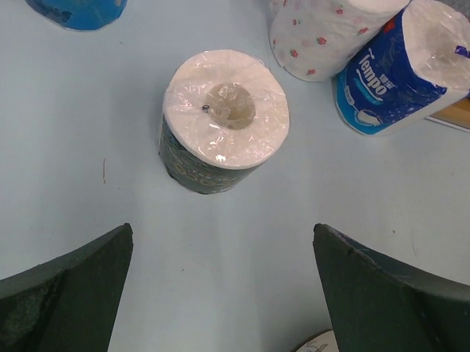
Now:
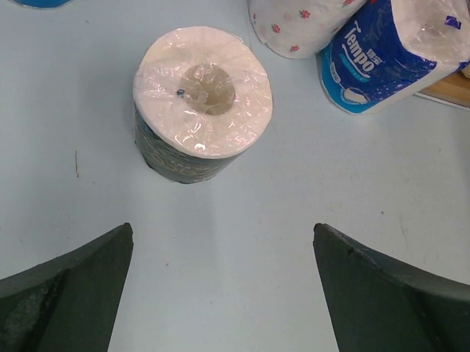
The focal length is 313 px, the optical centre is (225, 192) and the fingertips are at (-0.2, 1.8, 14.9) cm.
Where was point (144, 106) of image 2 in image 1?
[172, 119]
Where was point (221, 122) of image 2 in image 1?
[241, 136]
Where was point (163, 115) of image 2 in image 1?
[189, 127]
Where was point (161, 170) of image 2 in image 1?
[182, 180]
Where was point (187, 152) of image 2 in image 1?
[209, 162]
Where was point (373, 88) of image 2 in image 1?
[385, 111]
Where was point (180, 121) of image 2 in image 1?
[204, 134]
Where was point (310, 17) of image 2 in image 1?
[327, 43]
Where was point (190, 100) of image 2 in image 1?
[214, 115]
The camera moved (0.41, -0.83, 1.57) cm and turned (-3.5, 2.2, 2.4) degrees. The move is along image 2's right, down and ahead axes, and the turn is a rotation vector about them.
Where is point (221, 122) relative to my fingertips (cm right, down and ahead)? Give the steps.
In image 1: (241, 136)
Lens distortion: small
Corrected for the turn = (241, 136) rotated by (3.5, -2.2, -2.4) degrees = (226, 116)
Parallax in y = 116 − 122 = -6 px, too small to triangulate
Depth ≈ 21.7 cm
Right of the camera = (x − centre x) × depth / focal length = (221 − 225) × 21.7 / 313 = -0.3 cm
Down from the camera = (y − centre y) × depth / focal length = (122 − 192) × 21.7 / 313 = -4.9 cm
Offset = (right, down, depth) − fingertips = (-0.3, -4.9, 21.7) − (-0.2, 1.8, 14.9) = (-0.1, -6.7, 6.8) cm
Between the fingers? no
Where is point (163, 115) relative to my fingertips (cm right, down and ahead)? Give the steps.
In image 1: (189, 127)
Lens distortion: small
Corrected for the turn = (189, 127) rotated by (3.5, -2.2, -2.4) degrees = (173, 108)
Parallax in x = 173 − 163 = 10 px
Pixels from centre = 173 − 225 = -52 px
Depth = (focal length × move right − pixels from centre × move ahead) / parallax = (313 × 0.41 − (-52) × 1.57) / 10 = (128.33 − (-81.64)) / 10 = 209.97 / 10 = 21.0 cm
Right of the camera = (x − centre x) × depth / focal length = (163 − 225) × 21.0 / 313 = -4.2 cm
Down from the camera = (y − centre y) × depth / focal length = (115 − 192) × 21.0 / 313 = -5.2 cm
Offset = (right, down, depth) − fingertips = (-4.2, -5.2, 21.0) − (-0.2, 1.8, 14.9) = (-4.0, -7.0, 6.1) cm
Between the fingers? no
